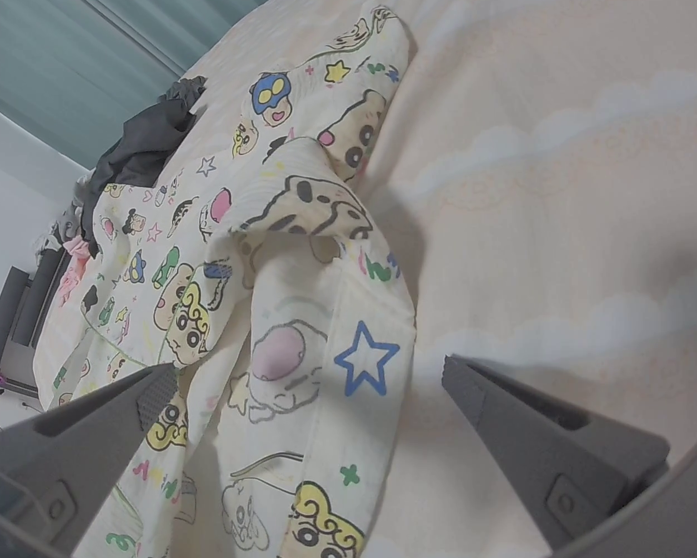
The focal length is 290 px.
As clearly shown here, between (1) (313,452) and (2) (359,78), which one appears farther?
(2) (359,78)

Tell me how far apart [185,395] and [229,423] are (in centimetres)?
4.6

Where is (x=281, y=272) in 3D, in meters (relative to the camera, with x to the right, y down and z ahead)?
(-0.028, -0.003, 0.121)

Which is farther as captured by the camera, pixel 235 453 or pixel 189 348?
pixel 189 348

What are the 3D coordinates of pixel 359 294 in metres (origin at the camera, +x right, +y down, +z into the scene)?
(0.004, 0.006, 0.112)

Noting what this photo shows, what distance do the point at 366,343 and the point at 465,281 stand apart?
0.135ft

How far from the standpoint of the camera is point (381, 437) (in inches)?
3.83

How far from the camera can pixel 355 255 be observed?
109mm

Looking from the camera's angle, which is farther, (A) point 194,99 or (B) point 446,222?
(A) point 194,99

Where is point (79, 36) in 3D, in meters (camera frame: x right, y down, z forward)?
(-1.507, -1.317, 0.797)

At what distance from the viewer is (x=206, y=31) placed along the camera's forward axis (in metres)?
1.00

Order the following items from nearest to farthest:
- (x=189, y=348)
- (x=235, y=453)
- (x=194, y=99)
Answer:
(x=235, y=453) → (x=189, y=348) → (x=194, y=99)

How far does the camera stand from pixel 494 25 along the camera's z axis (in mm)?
103

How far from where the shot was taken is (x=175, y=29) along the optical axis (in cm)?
94.5

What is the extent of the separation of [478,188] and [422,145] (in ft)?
0.12

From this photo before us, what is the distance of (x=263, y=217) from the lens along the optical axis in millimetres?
98

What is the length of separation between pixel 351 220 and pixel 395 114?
0.232ft

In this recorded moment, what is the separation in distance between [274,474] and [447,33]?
21.7 cm

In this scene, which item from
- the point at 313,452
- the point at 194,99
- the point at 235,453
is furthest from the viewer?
the point at 194,99

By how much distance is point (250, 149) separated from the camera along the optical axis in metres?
0.22

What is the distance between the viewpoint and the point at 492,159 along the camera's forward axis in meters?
0.11

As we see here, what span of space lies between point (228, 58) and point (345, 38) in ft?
1.81

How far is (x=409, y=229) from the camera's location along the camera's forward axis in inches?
4.71
